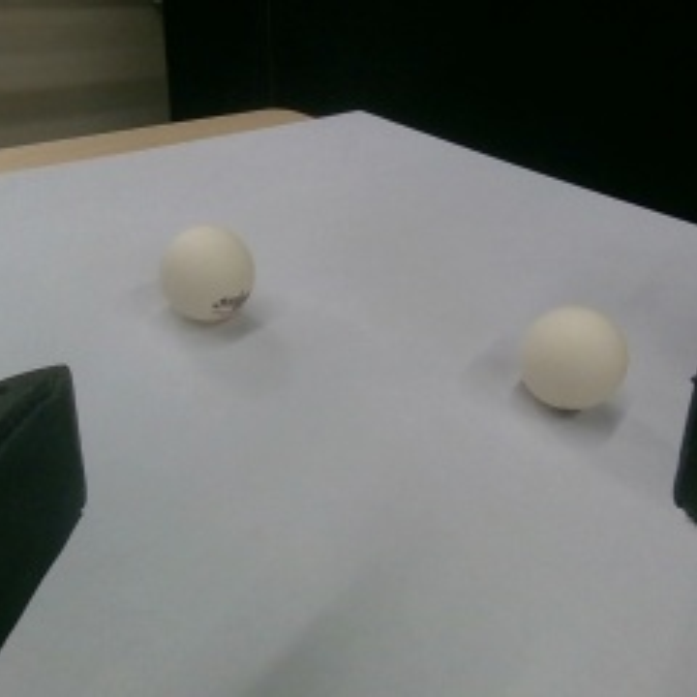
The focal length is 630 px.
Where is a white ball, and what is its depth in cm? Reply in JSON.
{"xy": [207, 259], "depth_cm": 25.2}
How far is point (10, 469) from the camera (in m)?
0.068
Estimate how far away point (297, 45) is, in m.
1.245
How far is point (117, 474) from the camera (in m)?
0.198
